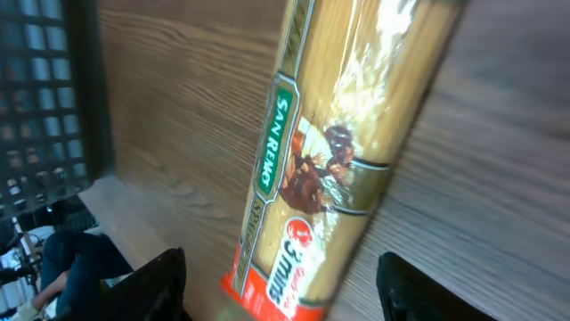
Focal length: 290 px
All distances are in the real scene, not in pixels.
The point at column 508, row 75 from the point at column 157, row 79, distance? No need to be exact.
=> 31 cm
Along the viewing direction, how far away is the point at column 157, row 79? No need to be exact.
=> 31 cm
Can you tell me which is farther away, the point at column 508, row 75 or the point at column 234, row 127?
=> The point at column 234, row 127
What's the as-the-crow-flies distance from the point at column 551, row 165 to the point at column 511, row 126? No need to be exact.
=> 2 cm
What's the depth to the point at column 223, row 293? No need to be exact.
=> 31 cm
